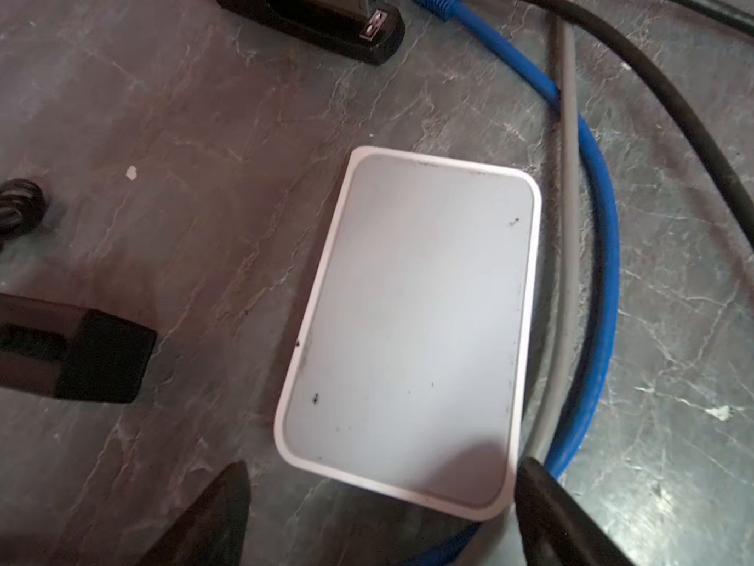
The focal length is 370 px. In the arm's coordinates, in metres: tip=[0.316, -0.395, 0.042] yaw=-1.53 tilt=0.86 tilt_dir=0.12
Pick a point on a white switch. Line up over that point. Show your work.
White switch: at (412, 330)
Going straight down, the gripper lands at: (381, 480)
Gap right in the picture ≈ 0.010 m
Gap up in the picture ≈ 0.039 m
Picture right, in the arm's axes = (cos(yaw), sin(yaw)) = (cos(-1.53), sin(-1.53)) = (0.041, -0.999)
Picture up, in the arm's axes = (-sin(yaw), cos(yaw)) = (0.999, 0.041)
Move = gap right × picture right + gap up × picture up = 0.010 × (0.041, -0.999) + 0.039 × (0.999, 0.041) = (0.039, -0.008) m
New position = tip + move = (0.316, -0.395) + (0.039, -0.008) = (0.355, -0.403) m
Distance to move = √(0.039² + (-0.008)²) = 0.040 m
Lined up to begin with (within 0.02 m)? 0.040 ≥ 0.02, so no
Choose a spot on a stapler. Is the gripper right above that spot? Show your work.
Stapler: at (309, 5)
Going straight down, the gripper lands at: (381, 480)
Gap right in the picture ≈ -0.035 m
Gap up in the picture ≈ 0.194 m
Picture right, in the arm's axes = (cos(yaw), sin(yaw)) = (cos(-1.53), sin(-1.53)) = (0.041, -0.999)
Picture up, in the arm's axes = (-sin(yaw), cos(yaw)) = (0.999, 0.041)
Move = gap right × picture right + gap up × picture up = -0.035 × (0.041, -0.999) + 0.194 × (0.999, 0.041) = (0.192, 0.043) m
New position = tip + move = (0.316, -0.395) + (0.192, 0.043) = (0.508, -0.352) m
Distance to move = √(0.192² + 0.043²) = 0.197 m
Lined up (within 0.02 m)? 0.197 ≥ 0.02, so no
